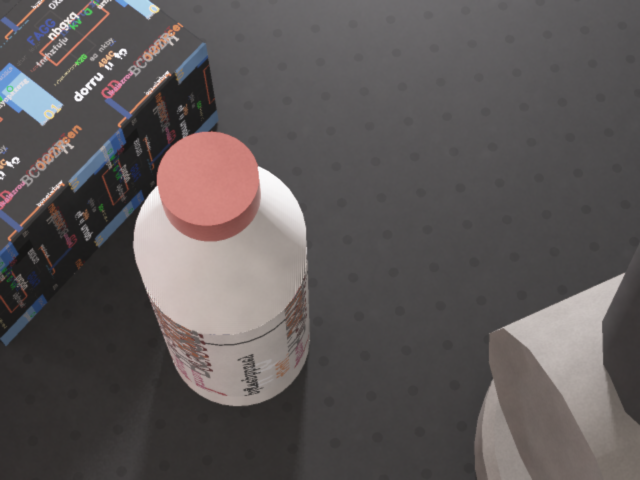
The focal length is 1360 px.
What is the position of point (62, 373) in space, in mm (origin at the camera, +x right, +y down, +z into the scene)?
(-103, 53, 543)

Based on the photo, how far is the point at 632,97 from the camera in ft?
1.923

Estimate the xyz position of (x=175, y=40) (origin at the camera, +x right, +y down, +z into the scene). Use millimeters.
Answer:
(-55, -76, 519)

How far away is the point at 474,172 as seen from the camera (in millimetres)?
574

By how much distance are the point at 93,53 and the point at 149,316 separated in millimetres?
109

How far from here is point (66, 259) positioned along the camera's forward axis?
54.1cm

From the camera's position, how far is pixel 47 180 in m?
0.498

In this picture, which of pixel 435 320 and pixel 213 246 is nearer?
pixel 213 246

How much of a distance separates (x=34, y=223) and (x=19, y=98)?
0.165ft

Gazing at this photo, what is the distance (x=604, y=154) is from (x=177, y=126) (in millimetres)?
180

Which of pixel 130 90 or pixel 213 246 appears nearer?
pixel 213 246

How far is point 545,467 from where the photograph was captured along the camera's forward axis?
44.7cm

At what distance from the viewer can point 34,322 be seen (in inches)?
21.68

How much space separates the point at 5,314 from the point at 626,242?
0.827 feet

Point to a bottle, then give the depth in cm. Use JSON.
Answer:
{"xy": [226, 270], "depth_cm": 42.0}

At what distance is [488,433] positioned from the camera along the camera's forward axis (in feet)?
1.640

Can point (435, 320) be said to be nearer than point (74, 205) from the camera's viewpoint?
No

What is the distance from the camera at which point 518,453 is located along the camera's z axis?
0.495 m
